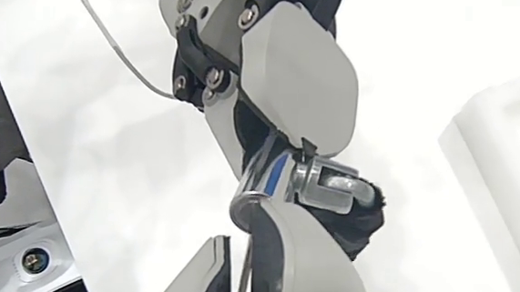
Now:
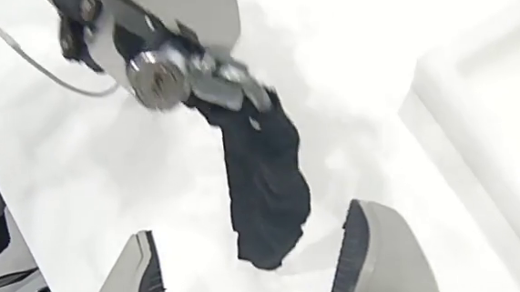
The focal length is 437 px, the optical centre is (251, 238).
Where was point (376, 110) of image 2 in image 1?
[419, 133]
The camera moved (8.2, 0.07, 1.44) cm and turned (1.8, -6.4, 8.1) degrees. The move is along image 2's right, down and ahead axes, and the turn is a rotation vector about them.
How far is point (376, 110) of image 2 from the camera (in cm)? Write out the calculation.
Same point in image 1: (419, 133)
Lens distortion: small
Without the rotation = (419, 133) rotated by (-1.8, 6.4, -8.1) degrees = (459, 116)
Shift in x = 459 - 376 = 83 px
Pixels from centre = 459 - 251 = 208 px
Depth = (focal length × move right - pixels from centre × move ahead) / shift = (437 × 8.2 - 208 × 1.44) / 83 = (3583.4 - 299.52) / 83 = 3283.88 / 83 = 39.6 cm
